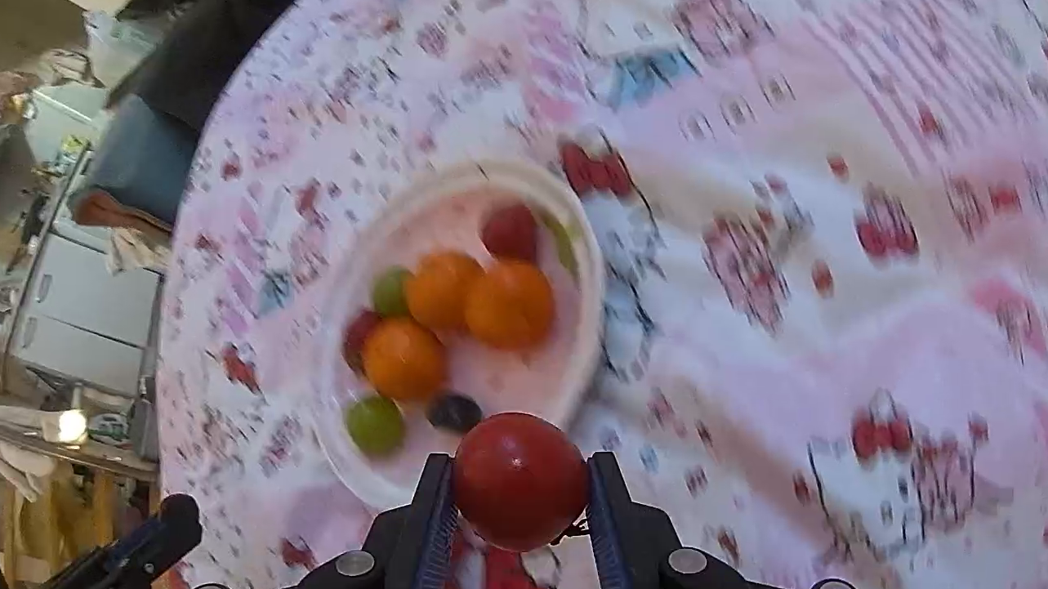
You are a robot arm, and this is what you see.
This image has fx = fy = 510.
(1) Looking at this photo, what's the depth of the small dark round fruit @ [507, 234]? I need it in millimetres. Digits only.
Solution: 248
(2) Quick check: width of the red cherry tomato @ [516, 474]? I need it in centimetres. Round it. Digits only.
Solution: 3
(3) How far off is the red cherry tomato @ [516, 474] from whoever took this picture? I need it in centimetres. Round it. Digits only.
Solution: 11
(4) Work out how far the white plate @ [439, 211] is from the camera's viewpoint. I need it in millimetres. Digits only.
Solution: 302
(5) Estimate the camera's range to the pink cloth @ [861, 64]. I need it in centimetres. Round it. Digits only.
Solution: 16
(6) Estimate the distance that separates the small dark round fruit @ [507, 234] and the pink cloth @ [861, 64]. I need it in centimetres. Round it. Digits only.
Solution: 19
